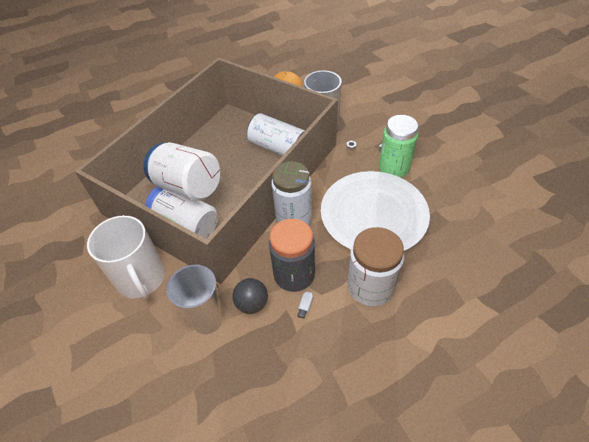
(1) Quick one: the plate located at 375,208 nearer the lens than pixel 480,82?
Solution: yes
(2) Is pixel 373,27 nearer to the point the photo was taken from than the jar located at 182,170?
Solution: no
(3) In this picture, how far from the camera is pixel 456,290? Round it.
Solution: 0.72 m
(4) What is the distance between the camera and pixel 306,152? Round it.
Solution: 0.83 m
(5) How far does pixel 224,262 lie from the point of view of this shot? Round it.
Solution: 0.73 m
